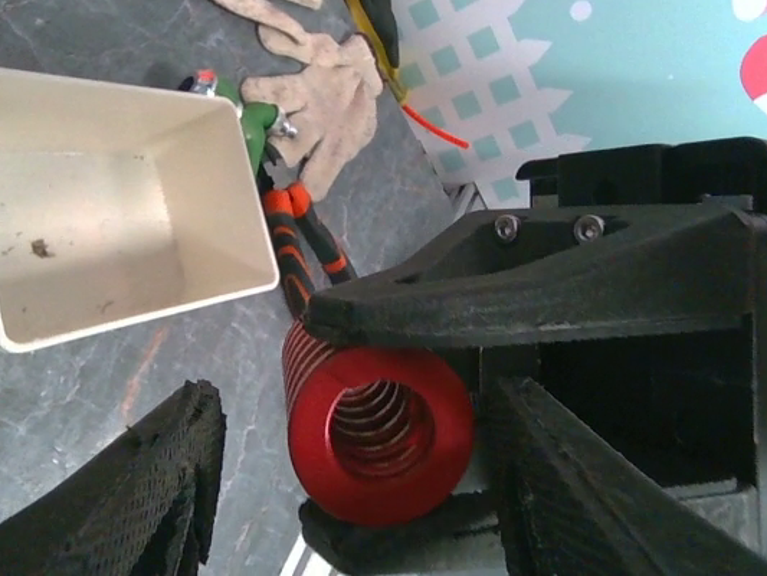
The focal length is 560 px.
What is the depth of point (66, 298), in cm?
28.3
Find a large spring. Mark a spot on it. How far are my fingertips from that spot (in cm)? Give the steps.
Where the fingertips would meet: pixel (363, 433), depth ≈ 9.5 cm
Large spring: pixel (377, 416), depth ≈ 9.9 cm
Forward = object depth - fingertip depth = 9.9 - 9.5 = 0.4 cm
Right of the fingertips ≈ 0.3 cm
Down from the fingertips ≈ -0.2 cm
Total distance = sqrt(forward^2 + right^2 + down^2) = sqrt(0.4^2 + 0.3^2 + (-0.2)^2) = 0.5 cm
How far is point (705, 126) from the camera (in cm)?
62.1
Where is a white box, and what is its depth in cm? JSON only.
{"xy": [87, 208], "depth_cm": 30.5}
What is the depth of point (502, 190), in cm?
76.0
